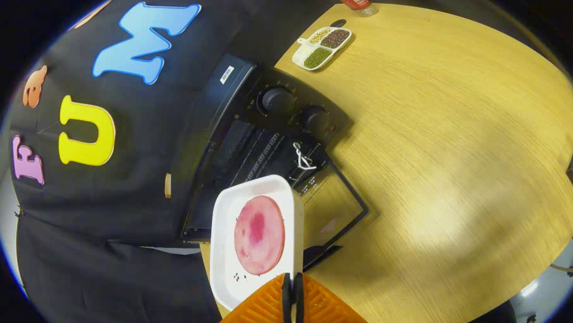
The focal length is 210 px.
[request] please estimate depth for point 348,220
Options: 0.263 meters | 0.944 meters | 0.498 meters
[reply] 0.263 meters
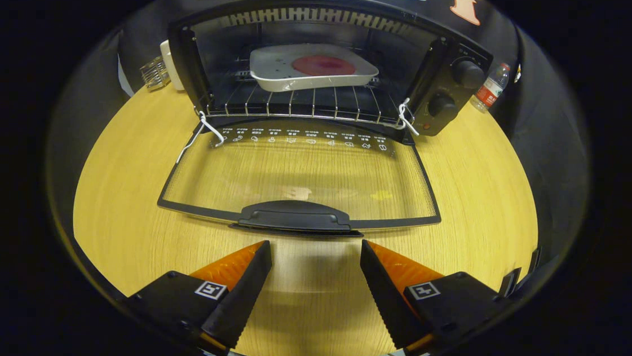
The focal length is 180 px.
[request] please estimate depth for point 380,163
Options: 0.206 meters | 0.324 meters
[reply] 0.206 meters
